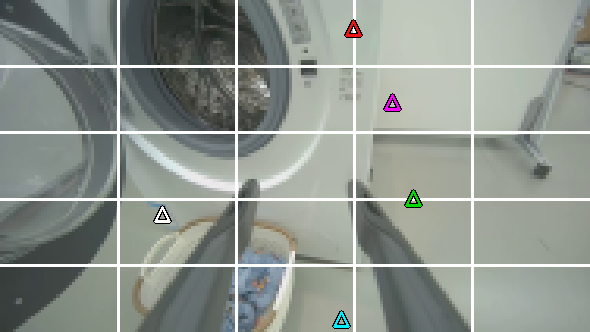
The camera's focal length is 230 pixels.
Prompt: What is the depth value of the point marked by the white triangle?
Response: 62.6 cm

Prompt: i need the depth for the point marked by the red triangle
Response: 26.0 cm

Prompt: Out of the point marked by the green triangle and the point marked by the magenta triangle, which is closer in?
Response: the point marked by the green triangle

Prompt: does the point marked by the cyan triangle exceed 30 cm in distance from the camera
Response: yes

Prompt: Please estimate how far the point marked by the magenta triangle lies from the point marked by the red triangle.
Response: 69.5 cm

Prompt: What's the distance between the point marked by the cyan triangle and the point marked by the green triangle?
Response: 44.1 cm

